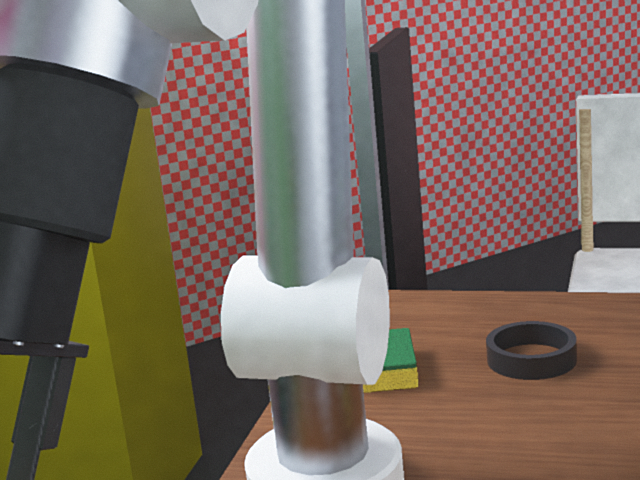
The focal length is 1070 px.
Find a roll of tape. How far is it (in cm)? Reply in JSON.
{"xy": [531, 363], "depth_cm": 106.0}
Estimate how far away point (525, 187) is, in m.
4.027
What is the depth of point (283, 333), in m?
0.821
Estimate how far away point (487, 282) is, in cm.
376.9
